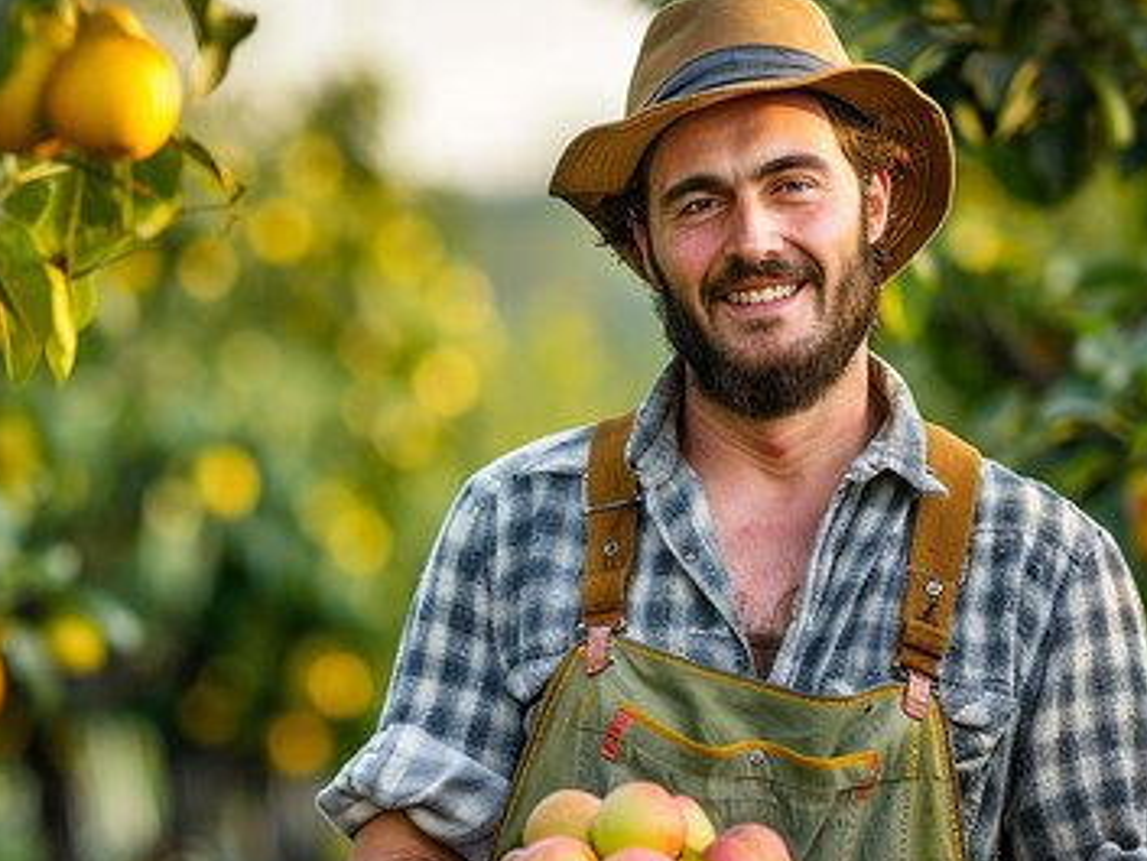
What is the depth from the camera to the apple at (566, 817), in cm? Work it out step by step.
Edges: (525, 820), (598, 814)
Actual span across the line of sight ≈ 4.6 cm
Span in the image = √((598 − 525)² + (820 − 814)²) = 73 px
Focal length ≈ 4760 px
Depth = focal length × actual span ÷ span in the image = 4760 × 4.6 ÷ 73 = 299.9 cm
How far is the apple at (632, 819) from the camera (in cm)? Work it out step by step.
Edges: (589, 831), (686, 831)
Actual span across the line of sight ≈ 6.0 cm
Span in the image = 686 − 589 = 97 px
Depth = focal length × actual span ÷ span in the image = 4760 × 6.0 ÷ 97 = 294.4 cm
